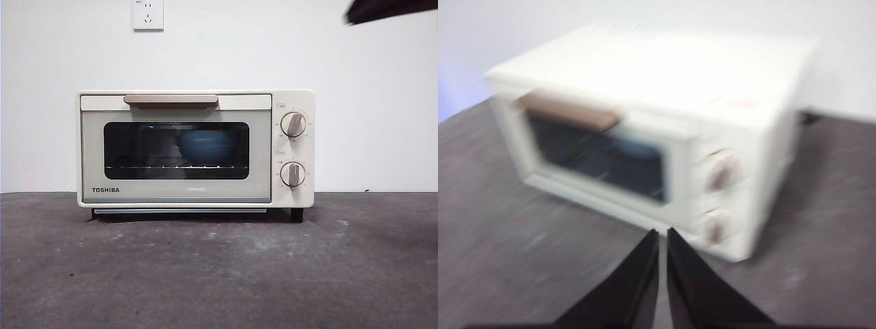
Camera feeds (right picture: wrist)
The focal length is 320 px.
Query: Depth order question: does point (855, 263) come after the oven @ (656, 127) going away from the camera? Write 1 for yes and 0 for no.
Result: 1
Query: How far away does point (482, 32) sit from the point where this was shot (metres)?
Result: 0.889 m
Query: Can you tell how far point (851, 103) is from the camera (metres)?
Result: 0.608 m
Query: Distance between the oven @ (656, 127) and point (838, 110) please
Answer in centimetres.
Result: 48.6 cm
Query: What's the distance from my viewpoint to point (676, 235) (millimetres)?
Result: 113 mm
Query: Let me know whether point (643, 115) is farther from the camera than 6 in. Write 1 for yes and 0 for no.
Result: 1
